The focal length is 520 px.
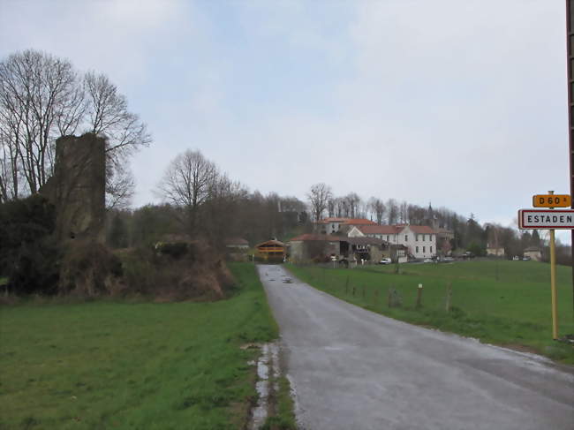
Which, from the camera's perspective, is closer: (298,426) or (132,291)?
(298,426)

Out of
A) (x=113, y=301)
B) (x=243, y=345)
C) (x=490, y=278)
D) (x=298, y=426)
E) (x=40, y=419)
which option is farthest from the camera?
(x=490, y=278)

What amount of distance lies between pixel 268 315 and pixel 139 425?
578 inches

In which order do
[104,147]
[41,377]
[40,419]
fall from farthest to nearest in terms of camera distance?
[104,147], [41,377], [40,419]

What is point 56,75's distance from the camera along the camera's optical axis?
39.0m

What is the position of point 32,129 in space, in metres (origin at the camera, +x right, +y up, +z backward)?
(-19.05, 6.40, -38.75)

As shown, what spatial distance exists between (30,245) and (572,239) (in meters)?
34.5

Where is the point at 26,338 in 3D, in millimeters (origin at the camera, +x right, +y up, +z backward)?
(-8845, -4205, -17625)

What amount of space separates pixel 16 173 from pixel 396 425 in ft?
132

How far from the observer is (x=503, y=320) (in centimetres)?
1730

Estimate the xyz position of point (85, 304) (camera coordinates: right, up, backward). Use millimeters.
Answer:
(-13007, -5749, -33406)

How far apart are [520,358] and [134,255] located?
31.2 meters

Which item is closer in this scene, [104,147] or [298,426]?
[298,426]

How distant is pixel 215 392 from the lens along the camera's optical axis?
751cm

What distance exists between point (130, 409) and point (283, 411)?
8.49 feet

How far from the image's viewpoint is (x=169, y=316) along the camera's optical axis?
2456 centimetres

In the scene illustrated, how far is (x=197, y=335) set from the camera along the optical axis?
53.2ft

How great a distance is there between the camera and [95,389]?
384 inches

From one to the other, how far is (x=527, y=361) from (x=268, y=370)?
196 inches

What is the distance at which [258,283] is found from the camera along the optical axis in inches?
1793

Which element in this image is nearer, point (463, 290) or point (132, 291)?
point (132, 291)

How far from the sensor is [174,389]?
810cm

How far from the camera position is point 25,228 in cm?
3581
